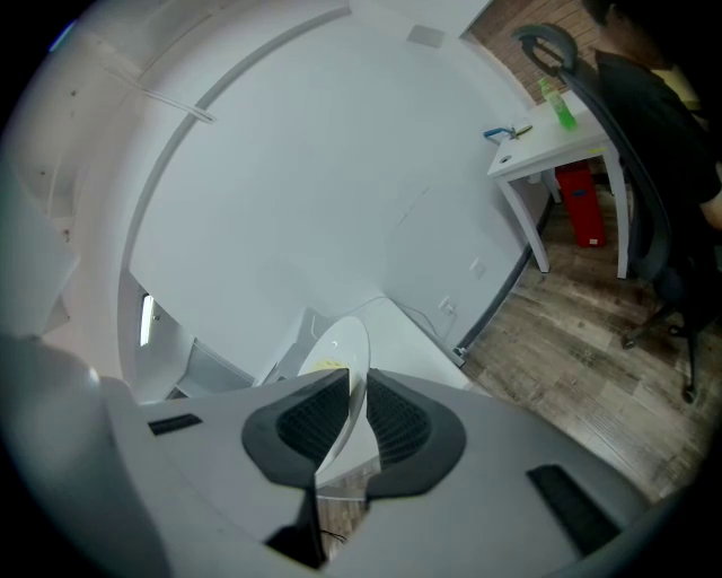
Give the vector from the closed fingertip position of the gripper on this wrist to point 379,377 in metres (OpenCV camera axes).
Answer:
(0.019, -0.002, -0.013)

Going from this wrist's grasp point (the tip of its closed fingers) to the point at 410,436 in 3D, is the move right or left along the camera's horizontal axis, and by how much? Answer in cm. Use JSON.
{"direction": "right", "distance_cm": 3.0}

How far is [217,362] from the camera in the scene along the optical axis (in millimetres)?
2983

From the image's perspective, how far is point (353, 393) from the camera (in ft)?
0.360

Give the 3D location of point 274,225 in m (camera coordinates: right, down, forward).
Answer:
(-0.385, -0.295, 0.704)

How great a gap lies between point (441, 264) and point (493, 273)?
1.396 feet

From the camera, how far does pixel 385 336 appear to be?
22.76 inches

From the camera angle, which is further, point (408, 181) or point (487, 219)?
point (487, 219)

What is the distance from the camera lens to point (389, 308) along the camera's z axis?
674 mm

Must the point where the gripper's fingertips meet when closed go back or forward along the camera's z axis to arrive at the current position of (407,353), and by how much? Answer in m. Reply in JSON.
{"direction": "forward", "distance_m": 0.340}

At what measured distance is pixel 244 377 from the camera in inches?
123.52

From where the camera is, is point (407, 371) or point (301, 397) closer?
point (301, 397)

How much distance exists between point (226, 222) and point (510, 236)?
5.392 ft

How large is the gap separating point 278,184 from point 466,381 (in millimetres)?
946

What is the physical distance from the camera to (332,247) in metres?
0.768

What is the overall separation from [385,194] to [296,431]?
2.817ft

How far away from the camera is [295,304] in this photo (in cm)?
81.2

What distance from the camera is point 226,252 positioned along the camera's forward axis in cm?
69.5

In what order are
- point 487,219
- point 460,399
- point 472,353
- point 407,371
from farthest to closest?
1. point 472,353
2. point 487,219
3. point 407,371
4. point 460,399

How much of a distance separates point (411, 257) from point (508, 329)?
32.40 inches

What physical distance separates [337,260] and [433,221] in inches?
20.59

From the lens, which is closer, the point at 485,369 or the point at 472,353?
the point at 485,369

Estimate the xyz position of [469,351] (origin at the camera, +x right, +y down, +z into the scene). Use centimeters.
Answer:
(77.2, 43.0, 104.0)

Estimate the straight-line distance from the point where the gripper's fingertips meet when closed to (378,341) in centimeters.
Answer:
50.8

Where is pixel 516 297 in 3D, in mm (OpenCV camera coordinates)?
(1101, 51, 955)

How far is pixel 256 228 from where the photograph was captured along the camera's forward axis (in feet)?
2.275

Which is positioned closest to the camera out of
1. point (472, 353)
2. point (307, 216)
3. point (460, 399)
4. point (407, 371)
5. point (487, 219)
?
point (460, 399)
